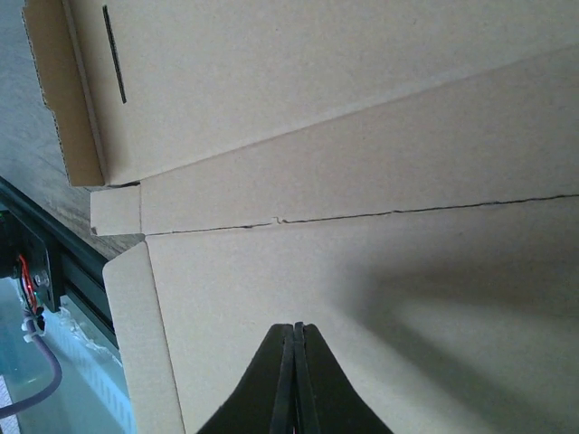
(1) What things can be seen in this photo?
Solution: Flattened cardboard, black gripper tip, dark metal rail, wires
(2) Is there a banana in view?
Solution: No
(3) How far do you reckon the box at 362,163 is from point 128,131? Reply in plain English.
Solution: Estimated: 139 mm.
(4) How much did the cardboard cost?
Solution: I can't tell what the cardboard cost from this photo.
